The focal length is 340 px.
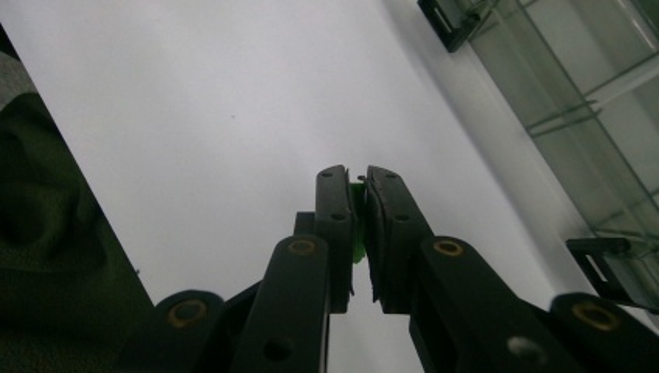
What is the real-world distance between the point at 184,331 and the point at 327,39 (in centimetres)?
13.5

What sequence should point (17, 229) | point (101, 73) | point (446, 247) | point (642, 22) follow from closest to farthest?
point (446, 247), point (642, 22), point (101, 73), point (17, 229)

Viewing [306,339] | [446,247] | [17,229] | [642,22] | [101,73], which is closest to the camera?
[306,339]

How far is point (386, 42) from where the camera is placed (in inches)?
5.88

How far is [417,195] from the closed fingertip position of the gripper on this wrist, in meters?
0.05

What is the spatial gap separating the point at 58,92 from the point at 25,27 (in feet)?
0.12

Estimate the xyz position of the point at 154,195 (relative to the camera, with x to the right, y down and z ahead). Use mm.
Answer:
(-82, 4, 158)

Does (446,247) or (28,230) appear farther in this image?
(28,230)

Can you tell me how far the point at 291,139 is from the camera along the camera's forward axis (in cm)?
15.3

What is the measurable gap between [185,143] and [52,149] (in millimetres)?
153

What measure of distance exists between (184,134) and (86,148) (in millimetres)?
50

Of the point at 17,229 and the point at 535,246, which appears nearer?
the point at 535,246

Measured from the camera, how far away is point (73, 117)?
16.2cm

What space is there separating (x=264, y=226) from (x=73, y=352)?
159 mm

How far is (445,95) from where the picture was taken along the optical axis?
0.481ft

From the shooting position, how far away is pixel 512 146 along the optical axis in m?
0.14

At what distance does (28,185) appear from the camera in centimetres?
22.4

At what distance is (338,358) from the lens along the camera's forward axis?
0.15m

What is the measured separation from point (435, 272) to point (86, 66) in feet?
0.61

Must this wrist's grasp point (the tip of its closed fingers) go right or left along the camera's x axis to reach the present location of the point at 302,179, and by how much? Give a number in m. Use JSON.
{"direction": "left", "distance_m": 0.021}

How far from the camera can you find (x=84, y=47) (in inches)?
6.38

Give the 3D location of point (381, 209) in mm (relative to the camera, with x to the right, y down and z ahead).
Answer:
(13, 5, 81)

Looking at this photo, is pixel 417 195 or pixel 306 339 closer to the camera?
pixel 306 339

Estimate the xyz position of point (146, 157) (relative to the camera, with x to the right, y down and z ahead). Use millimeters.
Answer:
(-86, -13, 159)

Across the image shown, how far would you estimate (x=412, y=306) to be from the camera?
7.6 cm

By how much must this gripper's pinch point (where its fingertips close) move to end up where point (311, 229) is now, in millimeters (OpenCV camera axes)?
(-13, 4, -30)

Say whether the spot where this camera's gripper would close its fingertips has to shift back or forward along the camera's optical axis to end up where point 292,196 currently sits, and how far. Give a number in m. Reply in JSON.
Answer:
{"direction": "forward", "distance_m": 0.040}
